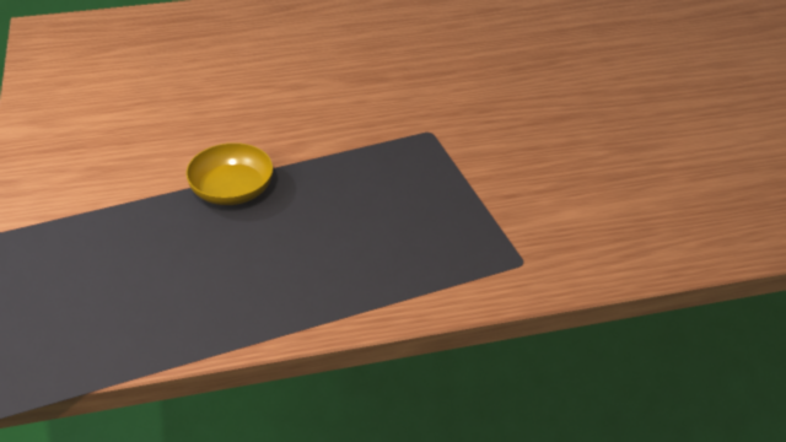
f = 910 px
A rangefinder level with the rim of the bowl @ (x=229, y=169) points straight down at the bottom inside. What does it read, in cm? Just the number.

2.0

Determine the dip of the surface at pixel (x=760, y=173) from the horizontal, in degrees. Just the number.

0

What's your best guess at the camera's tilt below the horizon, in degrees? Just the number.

43

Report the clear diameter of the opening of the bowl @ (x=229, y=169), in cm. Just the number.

8.8

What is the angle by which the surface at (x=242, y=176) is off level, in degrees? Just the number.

0

